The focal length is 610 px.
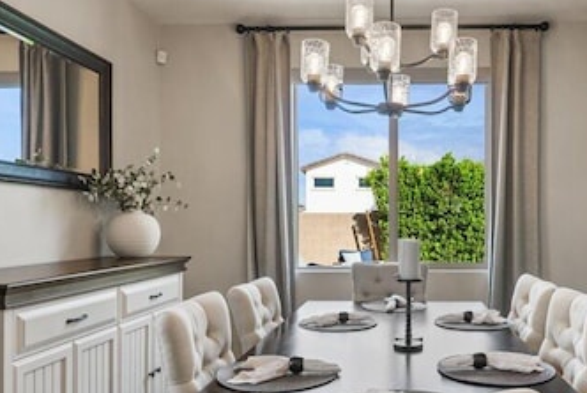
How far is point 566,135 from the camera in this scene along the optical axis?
13.8 feet

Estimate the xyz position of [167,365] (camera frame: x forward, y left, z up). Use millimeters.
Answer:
(1795, 352, -484)

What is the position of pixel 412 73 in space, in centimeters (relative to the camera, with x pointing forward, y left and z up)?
(448, -89, 90)

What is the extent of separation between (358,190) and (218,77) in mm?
1313

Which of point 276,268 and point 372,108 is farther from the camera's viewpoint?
point 276,268

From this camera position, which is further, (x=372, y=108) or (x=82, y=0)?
(x=82, y=0)

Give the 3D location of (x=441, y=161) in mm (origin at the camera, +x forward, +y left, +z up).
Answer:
(4496, -1110, 258)

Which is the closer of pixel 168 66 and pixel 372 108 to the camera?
pixel 372 108

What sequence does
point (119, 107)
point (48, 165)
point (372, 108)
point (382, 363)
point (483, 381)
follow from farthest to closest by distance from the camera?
point (119, 107) > point (48, 165) > point (372, 108) > point (382, 363) > point (483, 381)

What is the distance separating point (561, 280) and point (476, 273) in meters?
0.61

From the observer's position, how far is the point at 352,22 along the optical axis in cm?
236

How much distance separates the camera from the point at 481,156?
445 centimetres

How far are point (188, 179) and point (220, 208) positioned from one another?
0.31m

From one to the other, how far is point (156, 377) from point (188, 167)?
175 cm

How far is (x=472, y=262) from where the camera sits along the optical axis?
4.41m

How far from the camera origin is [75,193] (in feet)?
11.7

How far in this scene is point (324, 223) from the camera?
4.62 metres

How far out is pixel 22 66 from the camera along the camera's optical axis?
3.14 m

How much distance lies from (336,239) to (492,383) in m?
3.06

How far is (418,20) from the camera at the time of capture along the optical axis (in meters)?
4.41

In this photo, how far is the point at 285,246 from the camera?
14.4ft

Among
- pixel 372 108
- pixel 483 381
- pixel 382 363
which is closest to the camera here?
pixel 483 381

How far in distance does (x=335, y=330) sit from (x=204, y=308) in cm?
61
